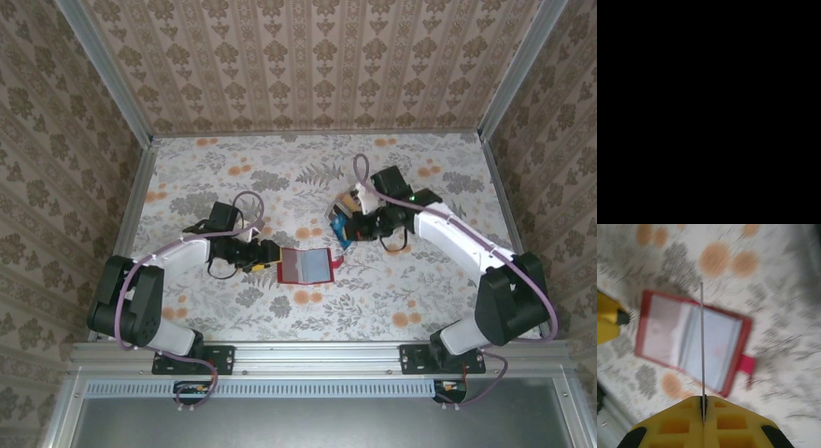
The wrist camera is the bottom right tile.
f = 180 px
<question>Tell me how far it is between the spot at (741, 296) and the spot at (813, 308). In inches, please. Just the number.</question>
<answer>2.9</answer>
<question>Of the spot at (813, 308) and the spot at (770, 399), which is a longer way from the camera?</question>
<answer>spot at (770, 399)</answer>
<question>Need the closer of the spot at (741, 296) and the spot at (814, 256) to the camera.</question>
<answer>spot at (814, 256)</answer>
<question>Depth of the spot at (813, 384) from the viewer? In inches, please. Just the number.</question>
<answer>7.2</answer>
